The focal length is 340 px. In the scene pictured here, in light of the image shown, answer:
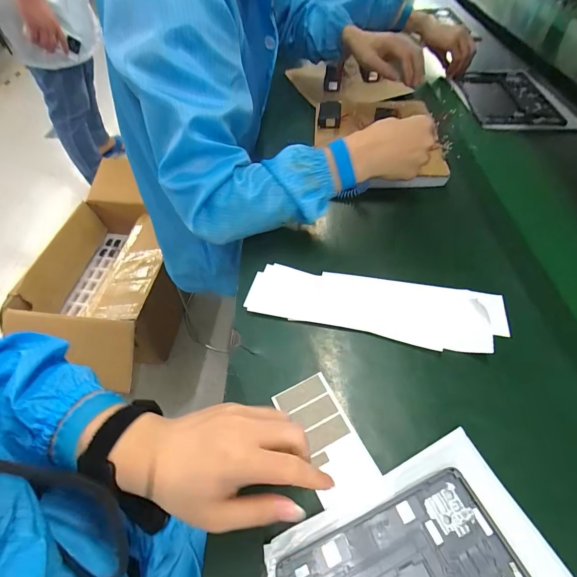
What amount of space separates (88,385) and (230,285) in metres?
0.519

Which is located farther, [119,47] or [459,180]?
[459,180]

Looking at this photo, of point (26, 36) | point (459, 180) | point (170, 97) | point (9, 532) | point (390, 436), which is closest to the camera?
point (9, 532)

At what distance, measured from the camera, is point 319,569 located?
0.252 metres

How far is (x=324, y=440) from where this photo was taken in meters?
0.314

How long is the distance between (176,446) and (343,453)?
149 millimetres

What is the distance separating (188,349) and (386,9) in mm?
1083

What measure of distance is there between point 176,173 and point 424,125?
30.5 centimetres

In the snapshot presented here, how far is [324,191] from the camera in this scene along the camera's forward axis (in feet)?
1.377

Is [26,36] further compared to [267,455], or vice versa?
[26,36]

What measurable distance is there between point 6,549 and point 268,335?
257 millimetres

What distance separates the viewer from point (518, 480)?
0.290 metres

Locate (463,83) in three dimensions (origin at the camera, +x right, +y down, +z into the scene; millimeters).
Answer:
(393, -460, 759)

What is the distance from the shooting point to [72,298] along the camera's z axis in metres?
1.215

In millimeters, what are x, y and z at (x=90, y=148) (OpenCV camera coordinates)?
(-920, -649, 1573)

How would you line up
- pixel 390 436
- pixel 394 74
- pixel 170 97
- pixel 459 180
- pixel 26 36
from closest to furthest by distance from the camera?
pixel 390 436 → pixel 170 97 → pixel 459 180 → pixel 394 74 → pixel 26 36

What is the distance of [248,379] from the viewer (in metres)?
0.356

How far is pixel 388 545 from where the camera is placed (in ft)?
0.854

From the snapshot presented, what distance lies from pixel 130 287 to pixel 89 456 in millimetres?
877

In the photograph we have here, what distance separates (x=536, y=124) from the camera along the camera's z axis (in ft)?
2.126

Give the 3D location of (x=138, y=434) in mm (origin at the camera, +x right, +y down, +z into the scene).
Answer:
(-113, 110, 256)

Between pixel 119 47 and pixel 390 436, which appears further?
pixel 119 47

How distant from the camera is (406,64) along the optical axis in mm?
569
